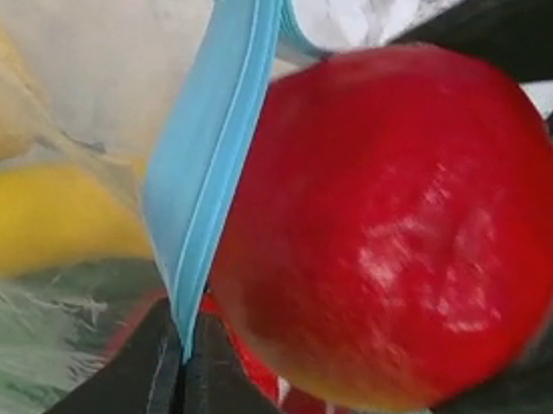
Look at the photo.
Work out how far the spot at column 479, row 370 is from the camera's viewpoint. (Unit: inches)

It's about 5.4 in away.

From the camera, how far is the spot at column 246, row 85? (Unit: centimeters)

Looks like 12.4 cm.

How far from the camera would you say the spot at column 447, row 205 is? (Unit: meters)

Approximately 0.131 m.

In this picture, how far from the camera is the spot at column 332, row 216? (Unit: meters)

The spot at column 332, row 216 sits about 0.131 m away.

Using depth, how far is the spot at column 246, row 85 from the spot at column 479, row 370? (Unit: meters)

About 0.063 m apart.

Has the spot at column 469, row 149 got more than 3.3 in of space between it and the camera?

Yes.

